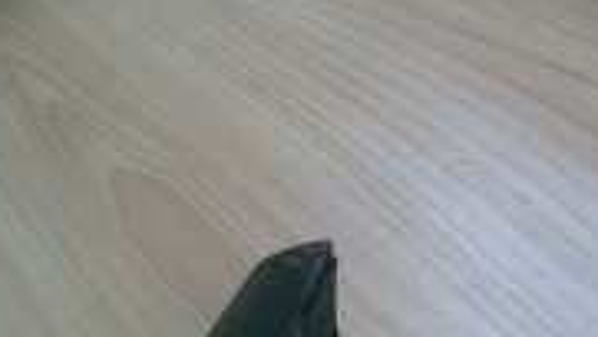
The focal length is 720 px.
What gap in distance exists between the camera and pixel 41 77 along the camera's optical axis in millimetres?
339

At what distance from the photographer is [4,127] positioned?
0.328m

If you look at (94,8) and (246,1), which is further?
(94,8)

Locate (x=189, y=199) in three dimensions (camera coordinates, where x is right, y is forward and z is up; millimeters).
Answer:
(-36, 262, -12)

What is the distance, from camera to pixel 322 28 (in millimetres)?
288

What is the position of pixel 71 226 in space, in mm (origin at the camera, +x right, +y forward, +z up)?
(-80, 279, -22)

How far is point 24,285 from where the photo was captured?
0.888 feet

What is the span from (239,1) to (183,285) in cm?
13.1

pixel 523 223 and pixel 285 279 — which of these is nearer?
pixel 285 279

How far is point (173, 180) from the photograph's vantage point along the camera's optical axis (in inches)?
10.67

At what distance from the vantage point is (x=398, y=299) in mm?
206

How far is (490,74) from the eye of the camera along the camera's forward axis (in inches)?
9.47

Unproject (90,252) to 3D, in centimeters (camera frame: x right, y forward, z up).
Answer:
(-7.0, 26.7, -3.0)

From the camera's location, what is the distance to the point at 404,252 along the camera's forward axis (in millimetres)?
214

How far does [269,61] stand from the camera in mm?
288

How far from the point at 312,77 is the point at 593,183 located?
0.374 ft

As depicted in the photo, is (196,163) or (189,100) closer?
(196,163)

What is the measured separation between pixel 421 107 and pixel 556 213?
6.4 centimetres

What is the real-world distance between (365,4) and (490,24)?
0.053 metres

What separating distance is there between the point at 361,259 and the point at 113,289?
0.287ft

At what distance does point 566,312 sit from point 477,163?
59 mm

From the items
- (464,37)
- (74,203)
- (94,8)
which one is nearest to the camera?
(464,37)

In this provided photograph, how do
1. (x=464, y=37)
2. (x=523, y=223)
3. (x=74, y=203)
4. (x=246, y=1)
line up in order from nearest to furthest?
(x=523, y=223), (x=464, y=37), (x=74, y=203), (x=246, y=1)
